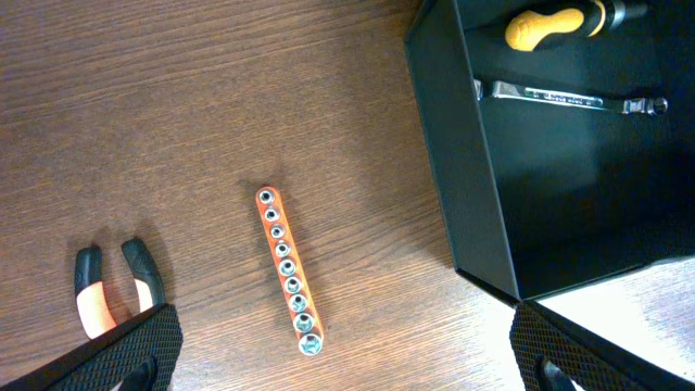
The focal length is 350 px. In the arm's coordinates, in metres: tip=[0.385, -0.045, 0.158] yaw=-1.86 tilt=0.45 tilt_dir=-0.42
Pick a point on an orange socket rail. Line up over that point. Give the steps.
Orange socket rail: at (268, 200)
Going straight down, the gripper lands at: (333, 240)
Offset right in the image ≈ -0.044 m
Offset up in the image ≈ 0.030 m
Image right, in the arm's axes = (cos(yaw), sin(yaw)) = (cos(-1.86), sin(-1.86)) = (-0.285, -0.958)
Image up, in the arm's axes = (-sin(yaw), cos(yaw)) = (0.958, -0.285)
Move = offset right · image right + offset up · image up = -0.044 · (-0.285, -0.958) + 0.030 · (0.958, -0.285) = (0.041, 0.034) m
Goal = tip + move = (0.385, -0.045) + (0.041, 0.034) = (0.426, -0.011) m
Length of the move = √(0.041² + 0.034²) = 0.053 m
Already lined up (within 0.02 m)? 0.053 ≥ 0.02, so no
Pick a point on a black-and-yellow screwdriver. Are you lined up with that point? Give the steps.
Black-and-yellow screwdriver: at (580, 17)
Going straight down, the gripper lands at: (333, 240)
Offset right in the image ≈ 0.170 m
Offset up in the image ≈ 0.158 m
Image right, in the arm's axes = (cos(yaw), sin(yaw)) = (cos(-1.86), sin(-1.86)) = (-0.285, -0.958)
Image up, in the arm's axes = (-sin(yaw), cos(yaw)) = (0.958, -0.285)
Move = offset right · image right + offset up · image up = 0.170 · (-0.285, -0.958) + 0.158 · (0.958, -0.285) = (0.103, -0.208) m
Goal = tip + move = (0.385, -0.045) + (0.103, -0.208) = (0.488, -0.253) m
Length of the move = √(0.103² + (-0.208)²) = 0.232 m
Lined up (within 0.02 m)? 0.232 ≥ 0.02, so no
